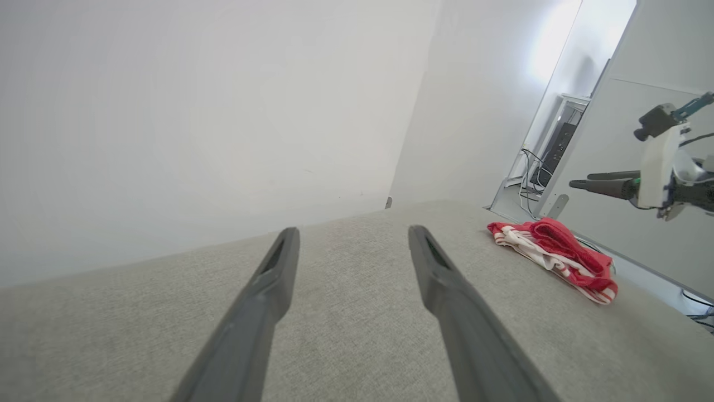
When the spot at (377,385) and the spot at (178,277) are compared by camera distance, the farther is the spot at (178,277).
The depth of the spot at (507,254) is 39.7 centimeters.
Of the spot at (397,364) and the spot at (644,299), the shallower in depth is the spot at (397,364).
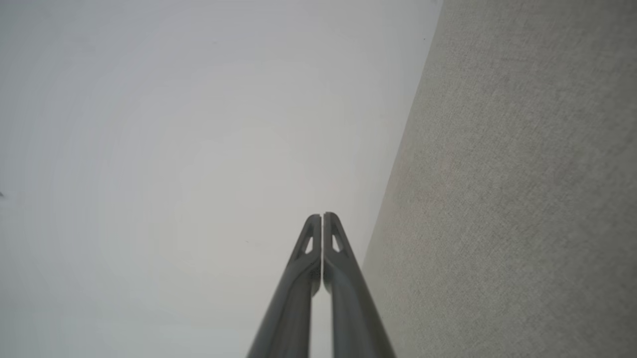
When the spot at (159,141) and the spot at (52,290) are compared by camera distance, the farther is the spot at (52,290).
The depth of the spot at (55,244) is 60.6 centimeters.
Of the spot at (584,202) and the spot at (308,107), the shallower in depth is the spot at (584,202).
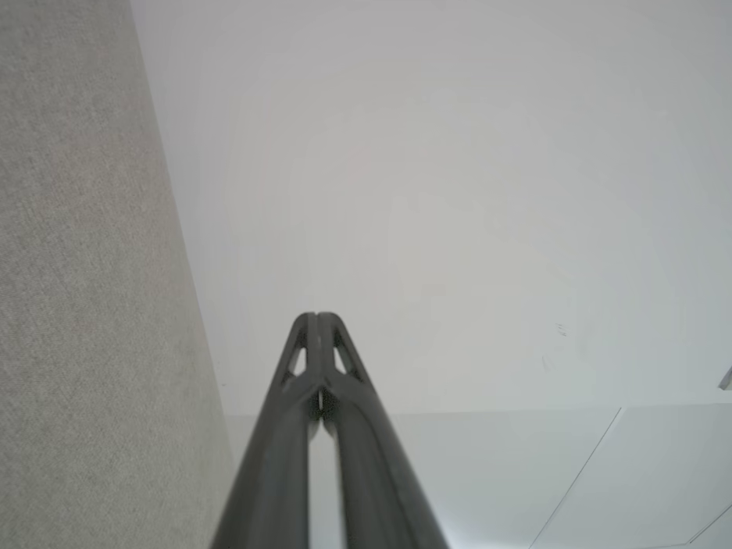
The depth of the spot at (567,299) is 65.3 centimeters.
